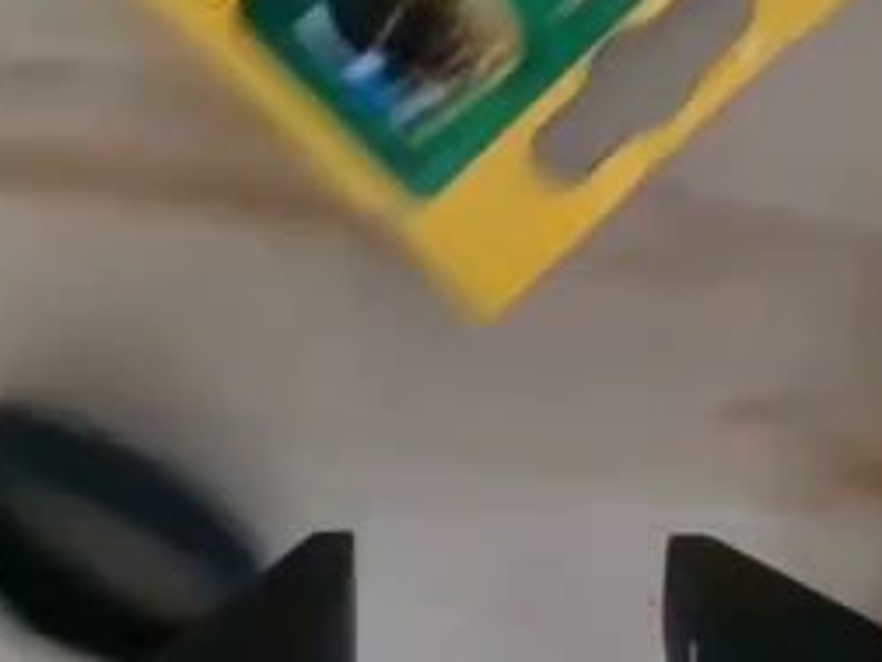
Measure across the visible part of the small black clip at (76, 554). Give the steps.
True size ≈ 3.0 cm
Edges: (31, 630), (139, 450)
Size in pixels = √((139 - 31)² + (630 - 450)²) = 210 px
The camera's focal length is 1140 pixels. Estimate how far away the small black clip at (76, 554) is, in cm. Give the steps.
Distance from the camera = focal length × true size / size in pixels = 1140 × 3.0 / 210 = 16.3 cm
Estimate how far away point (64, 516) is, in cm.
15.8
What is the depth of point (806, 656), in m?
0.079
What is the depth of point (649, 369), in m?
0.171
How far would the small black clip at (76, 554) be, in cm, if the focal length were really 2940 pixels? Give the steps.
Distance from the camera = focal length × true size / size in pixels = 2940 × 3.0 / 210 = 42.0 cm
